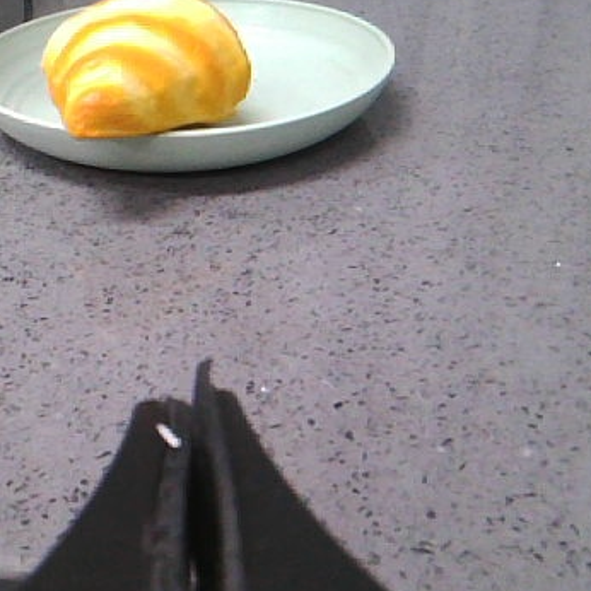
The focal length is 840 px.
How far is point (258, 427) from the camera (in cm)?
21.5
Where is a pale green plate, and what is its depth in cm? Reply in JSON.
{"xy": [320, 58], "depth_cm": 42.4}
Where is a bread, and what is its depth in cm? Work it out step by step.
Location: (149, 62)
Opposite edges: (47, 77), (242, 43)
Size in pixels = sqrt((242 - 47)**2 + (77 - 43)**2) = 198 px
True size ~ 7.7 cm
Distance from the camera = focal length * true size / size in pixels = 840 * 7.7 / 198 = 32.7 cm
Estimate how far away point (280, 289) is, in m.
0.269
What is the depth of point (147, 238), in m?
0.301
